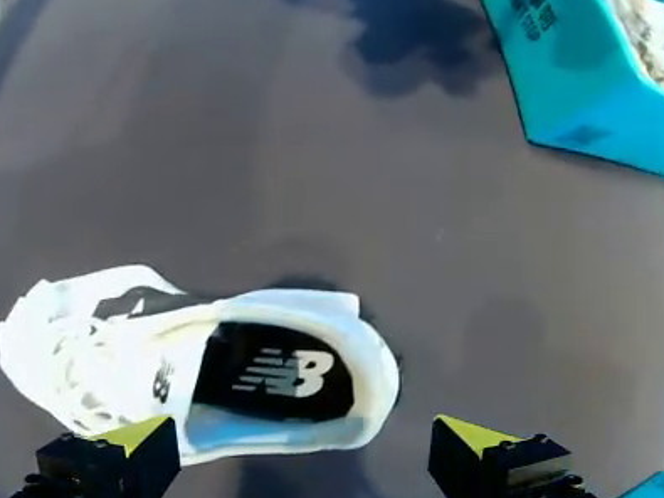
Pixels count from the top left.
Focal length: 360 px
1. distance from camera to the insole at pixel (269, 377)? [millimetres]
Approximately 199 millimetres
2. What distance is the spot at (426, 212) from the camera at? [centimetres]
Approximately 26.1 centimetres
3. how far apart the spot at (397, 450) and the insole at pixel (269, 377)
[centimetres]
Approximately 12.6 centimetres
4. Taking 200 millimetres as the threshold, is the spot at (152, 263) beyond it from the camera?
Yes
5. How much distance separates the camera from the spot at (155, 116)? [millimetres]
Approximately 253 millimetres
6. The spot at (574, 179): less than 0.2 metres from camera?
No
